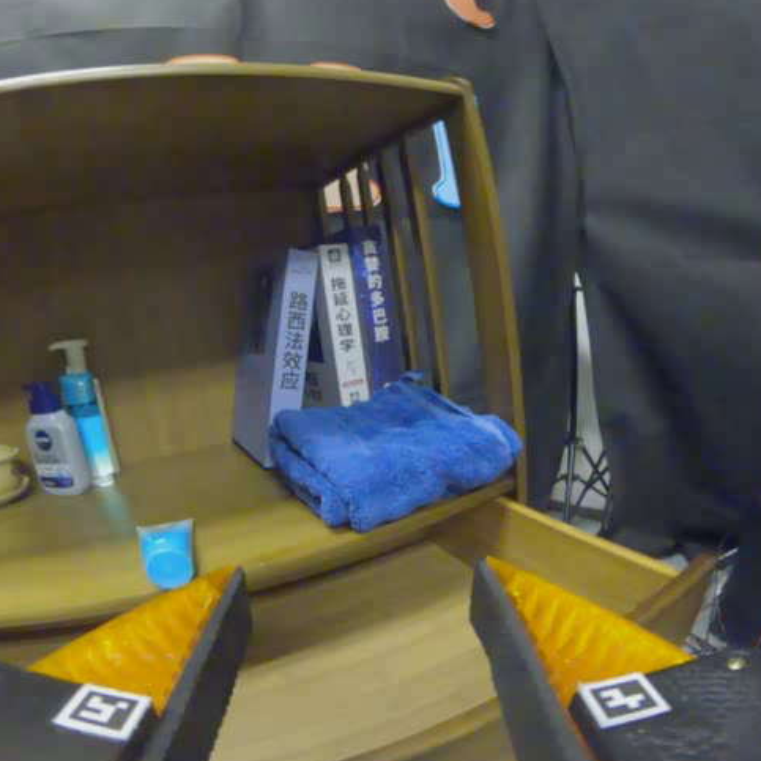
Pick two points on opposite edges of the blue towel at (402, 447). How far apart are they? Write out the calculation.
True span ≈ 17.6 cm
Edges: (287, 482), (500, 419)
Span in the image = √((500 - 287)² + (482 - 419)²) = 222 px
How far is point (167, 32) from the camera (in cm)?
62.8
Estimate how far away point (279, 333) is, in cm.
50.0
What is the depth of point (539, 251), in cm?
104.8
